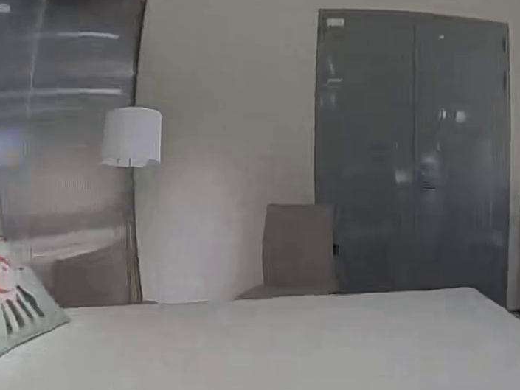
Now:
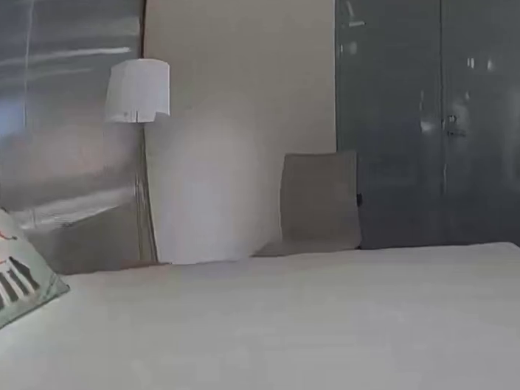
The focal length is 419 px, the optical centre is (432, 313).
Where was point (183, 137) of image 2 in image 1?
[171, 183]
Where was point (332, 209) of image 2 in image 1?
[310, 258]
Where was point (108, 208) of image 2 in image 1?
[99, 247]
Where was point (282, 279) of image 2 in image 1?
[267, 317]
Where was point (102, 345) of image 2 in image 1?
[112, 366]
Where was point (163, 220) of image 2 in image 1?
[149, 261]
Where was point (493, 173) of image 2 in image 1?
[462, 223]
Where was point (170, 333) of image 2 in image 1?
[171, 359]
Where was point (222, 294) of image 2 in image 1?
[214, 329]
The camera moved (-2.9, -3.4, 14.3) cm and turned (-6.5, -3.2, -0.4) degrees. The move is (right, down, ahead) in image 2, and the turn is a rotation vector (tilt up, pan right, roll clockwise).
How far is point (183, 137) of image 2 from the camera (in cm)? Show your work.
Same point in image 1: (171, 183)
Lens distortion: too large to triangulate
Depth by eye ≈ 233.7 cm
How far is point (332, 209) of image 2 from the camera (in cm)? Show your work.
Same point in image 1: (310, 258)
Lens distortion: small
Corrected for the turn = (310, 258) rotated by (6.5, 3.2, 0.4) degrees = (333, 209)
Disparity in x = 333 - 332 = 1 px, too small to triangulate
Depth by eye ≈ 187.3 cm
